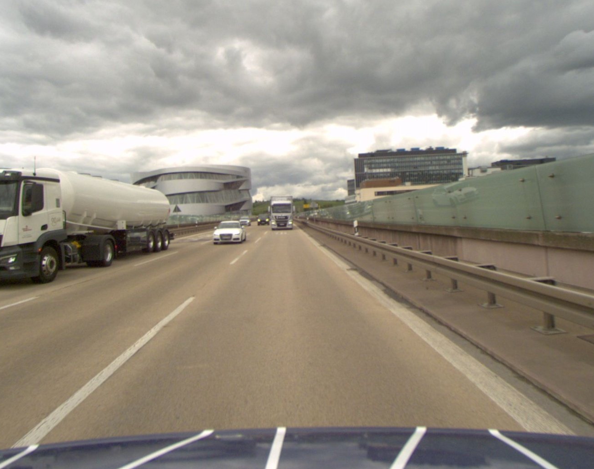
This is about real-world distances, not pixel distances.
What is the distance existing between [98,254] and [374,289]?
9.75 metres

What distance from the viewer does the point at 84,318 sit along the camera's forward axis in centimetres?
730

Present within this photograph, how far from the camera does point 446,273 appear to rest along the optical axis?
685 cm

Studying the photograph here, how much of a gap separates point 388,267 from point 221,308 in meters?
5.70

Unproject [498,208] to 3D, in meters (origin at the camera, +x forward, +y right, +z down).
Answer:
(7.61, 3.62, -0.48)

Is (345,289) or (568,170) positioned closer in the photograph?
(568,170)

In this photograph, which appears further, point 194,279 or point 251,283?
point 194,279

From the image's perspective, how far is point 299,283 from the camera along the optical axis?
10.3 meters

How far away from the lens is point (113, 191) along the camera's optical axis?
15.6 m

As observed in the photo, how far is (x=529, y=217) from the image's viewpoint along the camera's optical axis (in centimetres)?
674

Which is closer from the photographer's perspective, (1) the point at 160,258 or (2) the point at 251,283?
(2) the point at 251,283

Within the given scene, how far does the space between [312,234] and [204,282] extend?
74.2 ft

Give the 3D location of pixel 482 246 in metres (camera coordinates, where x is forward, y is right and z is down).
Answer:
(8.43, 3.67, 0.24)

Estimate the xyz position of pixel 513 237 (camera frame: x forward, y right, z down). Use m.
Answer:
(7.36, 3.75, 0.05)

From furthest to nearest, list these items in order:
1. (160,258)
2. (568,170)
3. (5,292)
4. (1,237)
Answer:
1. (160,258)
2. (5,292)
3. (1,237)
4. (568,170)

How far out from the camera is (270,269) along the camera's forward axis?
13194 millimetres

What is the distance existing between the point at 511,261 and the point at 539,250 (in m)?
1.08

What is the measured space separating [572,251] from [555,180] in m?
1.04

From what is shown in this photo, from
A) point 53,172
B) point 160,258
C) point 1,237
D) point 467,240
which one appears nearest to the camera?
point 467,240

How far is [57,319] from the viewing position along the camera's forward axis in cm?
721

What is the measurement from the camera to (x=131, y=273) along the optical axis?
43.3 ft

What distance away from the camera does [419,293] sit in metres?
8.27

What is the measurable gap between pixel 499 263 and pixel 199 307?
18.7ft
